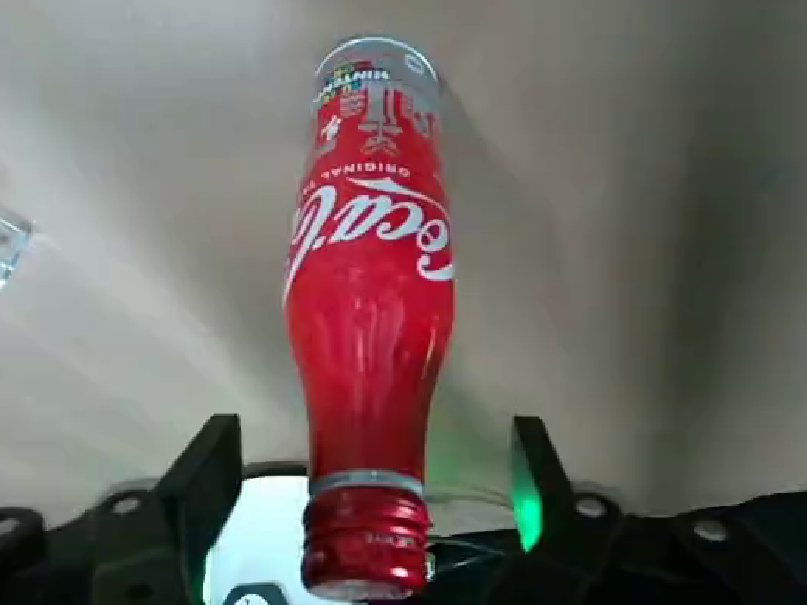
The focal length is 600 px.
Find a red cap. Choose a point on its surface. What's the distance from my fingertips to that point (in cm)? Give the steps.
Where the fingertips would meet: at (379, 436), depth ≈ 15.6 cm
Red cap: at (365, 543), depth ≈ 12.5 cm
Ahead = object depth - fingertip depth = 12.5 - 15.6 = -3.1 cm
Right of the fingertips ≈ -0.1 cm
Down from the fingertips ≈ 1.3 cm
Total distance = √(ahead² + right² + down²) = √((-3.1)² + (-0.1)² + 1.3²) = 3.4 cm
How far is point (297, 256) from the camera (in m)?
0.170
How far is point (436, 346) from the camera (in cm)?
16.1
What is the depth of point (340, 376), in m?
0.147
